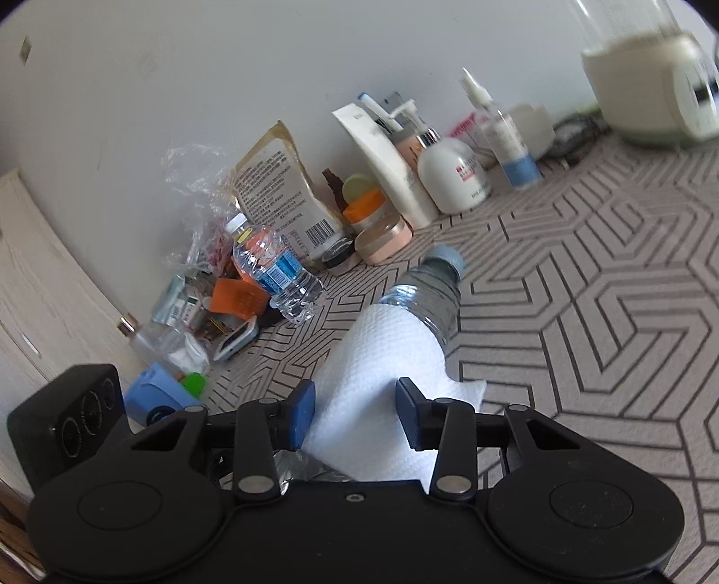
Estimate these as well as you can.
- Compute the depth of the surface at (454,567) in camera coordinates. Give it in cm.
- approx. 3.8 cm
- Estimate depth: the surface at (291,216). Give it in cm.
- approx. 48.3 cm
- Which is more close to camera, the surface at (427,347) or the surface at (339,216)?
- the surface at (427,347)
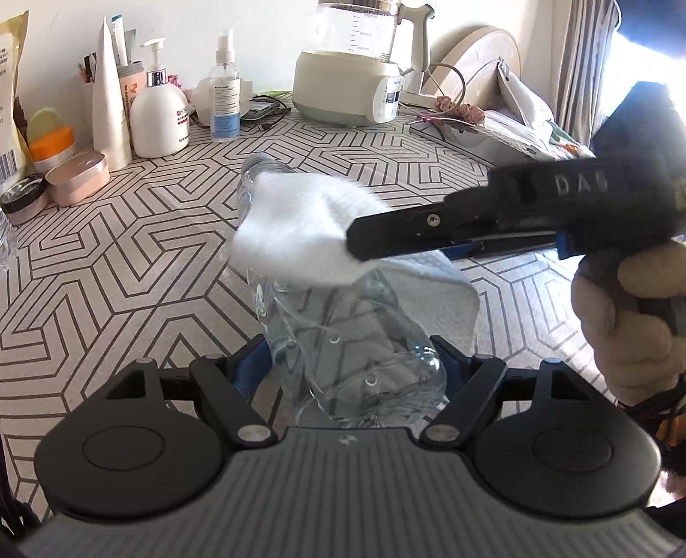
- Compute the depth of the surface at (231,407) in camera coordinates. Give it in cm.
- approx. 6.9 cm
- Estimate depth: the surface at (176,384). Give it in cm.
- approx. 8.5 cm
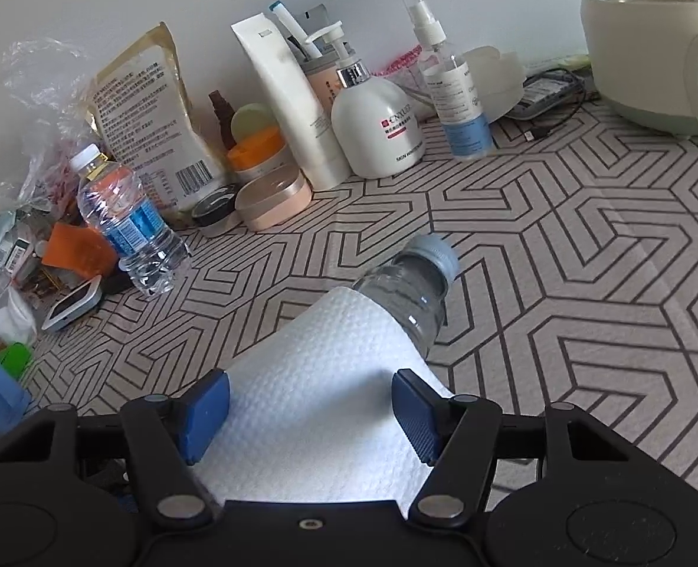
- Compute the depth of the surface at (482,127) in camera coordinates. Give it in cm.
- approx. 32.8 cm
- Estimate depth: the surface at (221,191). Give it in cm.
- approx. 46.0 cm
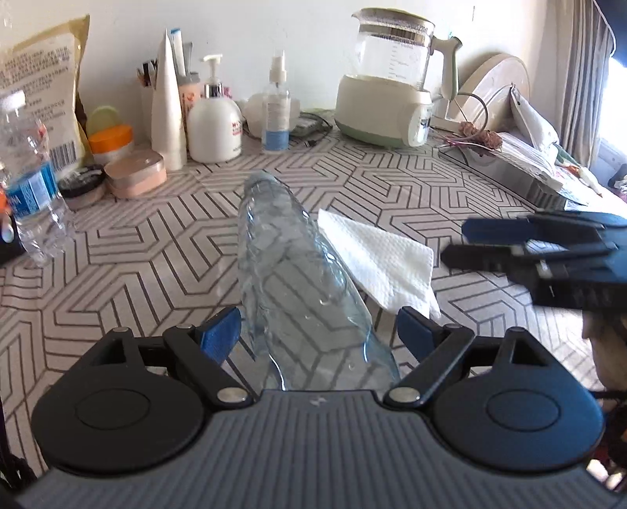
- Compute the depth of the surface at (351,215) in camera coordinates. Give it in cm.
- approx. 27.9 cm
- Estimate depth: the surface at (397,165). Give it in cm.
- approx. 39.0 cm
